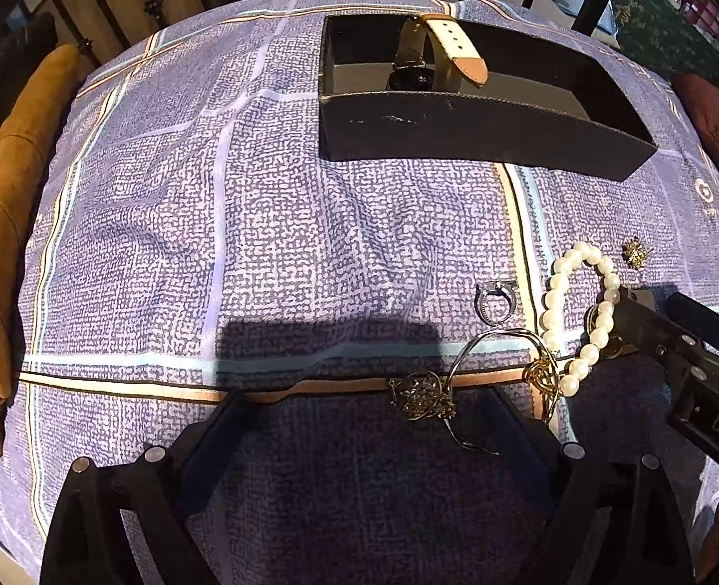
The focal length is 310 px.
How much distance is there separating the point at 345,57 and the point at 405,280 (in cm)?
15.9

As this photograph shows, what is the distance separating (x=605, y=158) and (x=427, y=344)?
0.156 metres

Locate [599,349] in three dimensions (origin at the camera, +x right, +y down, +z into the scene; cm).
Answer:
(11.5, 2.6, 11.2)

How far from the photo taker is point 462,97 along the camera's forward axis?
104 millimetres

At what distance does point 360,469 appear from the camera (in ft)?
0.331

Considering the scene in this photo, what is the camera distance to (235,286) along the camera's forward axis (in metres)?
0.123

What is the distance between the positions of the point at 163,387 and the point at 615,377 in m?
0.214

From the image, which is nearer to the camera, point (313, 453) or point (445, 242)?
point (313, 453)

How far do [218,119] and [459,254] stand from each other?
15.8cm

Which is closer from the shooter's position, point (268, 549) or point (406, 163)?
point (268, 549)

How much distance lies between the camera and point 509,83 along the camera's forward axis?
16.3cm

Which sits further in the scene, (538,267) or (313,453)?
(538,267)

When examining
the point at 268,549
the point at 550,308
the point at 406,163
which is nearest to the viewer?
the point at 268,549

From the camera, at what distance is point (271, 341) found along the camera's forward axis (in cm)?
11.7

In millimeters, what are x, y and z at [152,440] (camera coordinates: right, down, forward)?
(-91, 63, 100)

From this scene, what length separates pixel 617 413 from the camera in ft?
0.340

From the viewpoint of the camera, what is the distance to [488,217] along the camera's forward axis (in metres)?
0.135

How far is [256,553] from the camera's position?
86 mm

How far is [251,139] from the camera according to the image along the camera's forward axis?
0.146 meters

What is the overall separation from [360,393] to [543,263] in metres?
0.105

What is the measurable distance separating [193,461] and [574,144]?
211 mm

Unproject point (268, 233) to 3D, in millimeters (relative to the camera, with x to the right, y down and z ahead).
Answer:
(-41, -26, 131)

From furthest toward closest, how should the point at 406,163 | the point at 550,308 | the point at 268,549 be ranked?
the point at 406,163 → the point at 550,308 → the point at 268,549
